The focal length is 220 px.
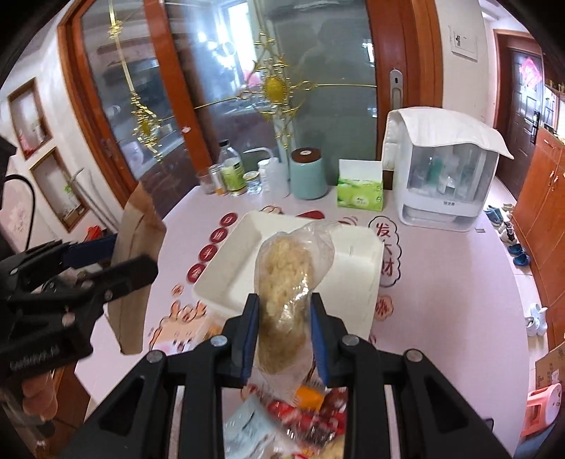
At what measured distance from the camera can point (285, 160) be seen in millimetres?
687

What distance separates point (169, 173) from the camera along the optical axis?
1497 mm

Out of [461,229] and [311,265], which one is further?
[461,229]

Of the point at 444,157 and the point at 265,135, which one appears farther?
the point at 265,135

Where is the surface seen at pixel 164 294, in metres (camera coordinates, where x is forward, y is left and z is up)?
(0.483, 0.305, -0.132)

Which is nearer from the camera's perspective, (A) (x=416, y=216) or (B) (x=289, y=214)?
(A) (x=416, y=216)

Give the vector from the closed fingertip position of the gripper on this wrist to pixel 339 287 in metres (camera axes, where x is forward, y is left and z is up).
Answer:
(0.294, -0.113, -0.055)

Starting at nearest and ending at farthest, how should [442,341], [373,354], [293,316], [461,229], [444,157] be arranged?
[373,354] < [293,316] < [442,341] < [444,157] < [461,229]

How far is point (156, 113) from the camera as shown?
2.262 ft

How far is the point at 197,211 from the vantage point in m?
0.710

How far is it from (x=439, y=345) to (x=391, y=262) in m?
0.217

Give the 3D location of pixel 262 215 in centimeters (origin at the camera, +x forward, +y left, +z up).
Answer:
(49.5, 4.8, 6.4)

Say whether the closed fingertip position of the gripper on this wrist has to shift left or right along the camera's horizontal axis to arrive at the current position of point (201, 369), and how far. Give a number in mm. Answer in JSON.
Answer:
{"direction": "left", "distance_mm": 29}

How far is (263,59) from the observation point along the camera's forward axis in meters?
0.447

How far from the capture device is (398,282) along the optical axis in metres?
0.404

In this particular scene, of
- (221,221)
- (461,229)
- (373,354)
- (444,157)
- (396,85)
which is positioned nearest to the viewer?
(373,354)

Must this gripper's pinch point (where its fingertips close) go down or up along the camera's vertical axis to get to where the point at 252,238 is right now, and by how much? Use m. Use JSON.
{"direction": "up", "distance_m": 0.049}

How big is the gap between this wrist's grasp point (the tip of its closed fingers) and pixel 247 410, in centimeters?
27.2

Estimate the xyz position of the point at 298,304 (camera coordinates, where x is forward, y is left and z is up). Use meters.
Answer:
(0.111, -0.008, -0.032)

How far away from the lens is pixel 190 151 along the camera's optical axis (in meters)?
0.733

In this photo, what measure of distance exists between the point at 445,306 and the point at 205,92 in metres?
0.900

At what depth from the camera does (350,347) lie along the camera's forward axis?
2.92 inches

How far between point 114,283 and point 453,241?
64.0cm

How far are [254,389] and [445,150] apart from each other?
1.987ft

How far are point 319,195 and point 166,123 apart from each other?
2.334 feet

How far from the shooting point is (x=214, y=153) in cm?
74.5

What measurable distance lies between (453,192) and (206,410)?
0.561 m
